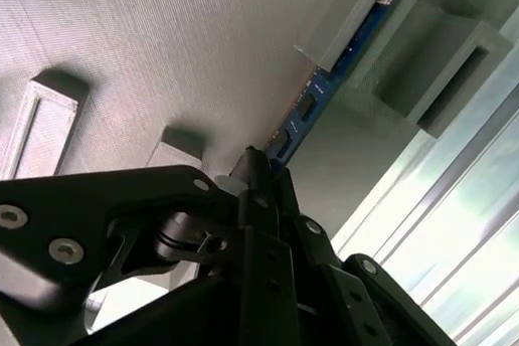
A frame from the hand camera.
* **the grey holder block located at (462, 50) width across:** 0.024m
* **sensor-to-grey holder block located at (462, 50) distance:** 0.122m
